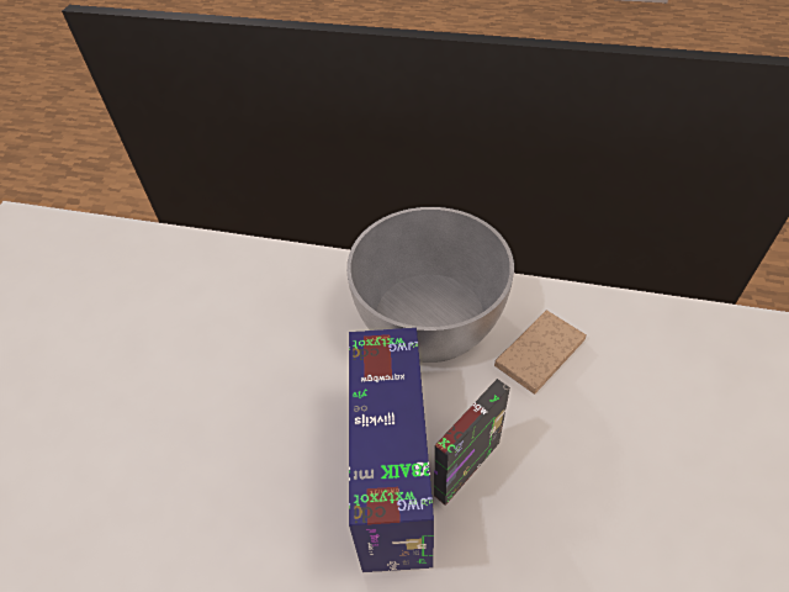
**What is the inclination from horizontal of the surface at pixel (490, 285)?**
70 deg

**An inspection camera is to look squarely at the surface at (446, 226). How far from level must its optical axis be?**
6 deg

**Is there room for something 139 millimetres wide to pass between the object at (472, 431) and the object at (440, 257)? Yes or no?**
no

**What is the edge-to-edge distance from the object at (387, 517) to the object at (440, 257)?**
14 millimetres

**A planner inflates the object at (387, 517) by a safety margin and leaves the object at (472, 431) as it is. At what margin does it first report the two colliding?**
6 millimetres

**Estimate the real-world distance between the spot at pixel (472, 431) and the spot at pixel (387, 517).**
94 millimetres

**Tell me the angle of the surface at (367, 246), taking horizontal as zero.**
85 deg

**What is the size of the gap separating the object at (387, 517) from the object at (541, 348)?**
80 millimetres

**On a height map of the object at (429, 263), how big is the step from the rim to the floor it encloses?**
78 millimetres

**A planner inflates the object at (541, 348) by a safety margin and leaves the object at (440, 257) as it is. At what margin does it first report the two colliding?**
23 millimetres

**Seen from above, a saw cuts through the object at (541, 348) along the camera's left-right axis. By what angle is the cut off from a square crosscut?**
47 deg

